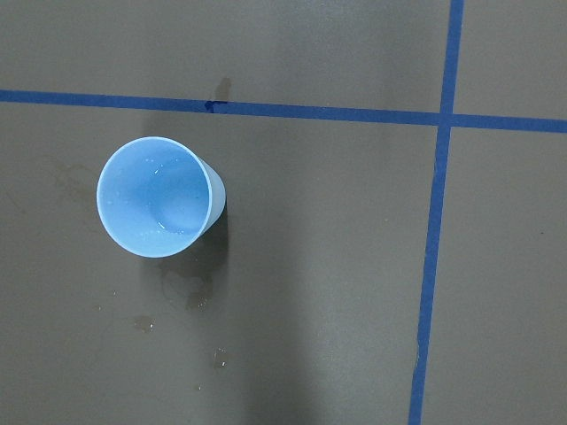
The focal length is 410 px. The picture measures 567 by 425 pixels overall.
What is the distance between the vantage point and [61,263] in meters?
0.360

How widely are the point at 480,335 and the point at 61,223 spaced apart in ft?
1.204

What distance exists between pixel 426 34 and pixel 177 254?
0.886ft

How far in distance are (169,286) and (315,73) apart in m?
0.216

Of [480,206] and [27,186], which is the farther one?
[27,186]

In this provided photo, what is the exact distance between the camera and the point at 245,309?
1.144 feet

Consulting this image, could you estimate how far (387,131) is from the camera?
32.7 centimetres

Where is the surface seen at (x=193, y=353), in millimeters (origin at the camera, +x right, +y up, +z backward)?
(-78, -124, -356)

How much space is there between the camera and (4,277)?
1.199 feet

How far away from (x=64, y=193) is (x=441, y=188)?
31.8 centimetres

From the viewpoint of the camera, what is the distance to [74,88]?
0.347 m

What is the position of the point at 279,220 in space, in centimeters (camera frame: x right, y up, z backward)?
(-0.3, -0.8, -34.0)

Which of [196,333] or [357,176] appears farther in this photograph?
[196,333]

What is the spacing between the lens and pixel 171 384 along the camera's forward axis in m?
0.360

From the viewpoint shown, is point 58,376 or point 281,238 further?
point 58,376

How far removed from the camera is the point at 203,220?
1.113 feet

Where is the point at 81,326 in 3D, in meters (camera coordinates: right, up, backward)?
(-0.179, -0.103, -0.363)

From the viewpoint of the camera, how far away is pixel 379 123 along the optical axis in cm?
32.7

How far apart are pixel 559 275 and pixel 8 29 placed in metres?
0.501

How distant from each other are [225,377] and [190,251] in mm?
114

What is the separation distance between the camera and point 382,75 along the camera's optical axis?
1.063ft
